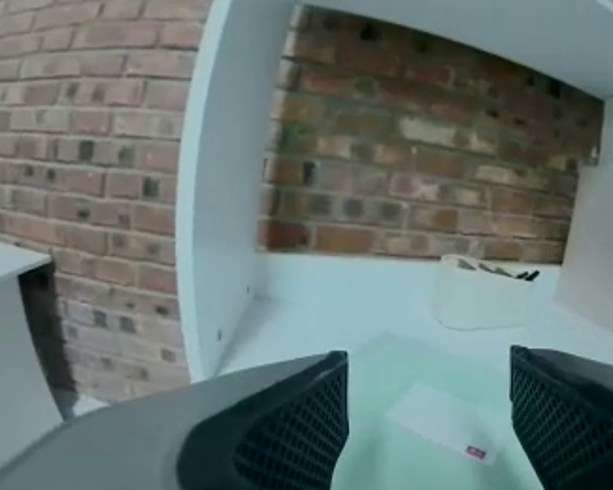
1. Which of the two, point <206, 189> or point <429, 80>, is further from the camera? Answer in a sentence.
Between point <206, 189> and point <429, 80>, the one lying at greater depth is point <429, 80>.
2. Is distance camera to point <302, 225> smaller than 31 centimetres? Answer yes or no.
No.
3. Which has the larger depth value, point <372, 345> or point <166, 277>? Answer in a sentence.
Of the two, point <372, 345> and point <166, 277>, the farther is point <166, 277>.
4. So how far is point <372, 345> from point <206, 189>? Answer in a sentence.
Going straight from point <372, 345> to point <206, 189> covers 23.6 centimetres.
